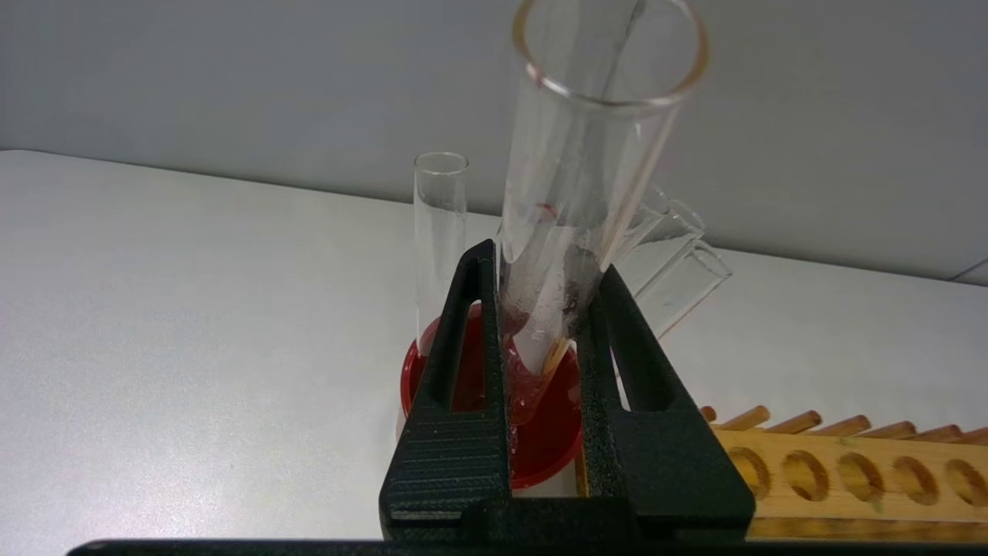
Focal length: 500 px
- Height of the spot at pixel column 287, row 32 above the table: 11.6 centimetres
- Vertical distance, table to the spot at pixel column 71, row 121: 2.8 centimetres
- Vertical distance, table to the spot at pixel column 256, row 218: 0.0 centimetres
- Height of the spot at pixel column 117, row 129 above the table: 2.8 centimetres
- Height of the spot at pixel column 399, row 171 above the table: 2.6 centimetres
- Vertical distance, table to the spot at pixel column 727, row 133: 10.3 centimetres
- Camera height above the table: 28.4 centimetres
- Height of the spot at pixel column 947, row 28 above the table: 18.9 centimetres
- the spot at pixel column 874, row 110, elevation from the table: 13.8 centimetres
